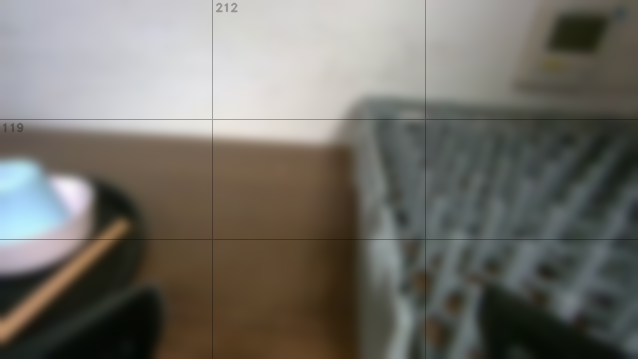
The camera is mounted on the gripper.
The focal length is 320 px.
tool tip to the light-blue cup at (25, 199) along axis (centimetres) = 18.6
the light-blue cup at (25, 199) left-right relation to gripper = left
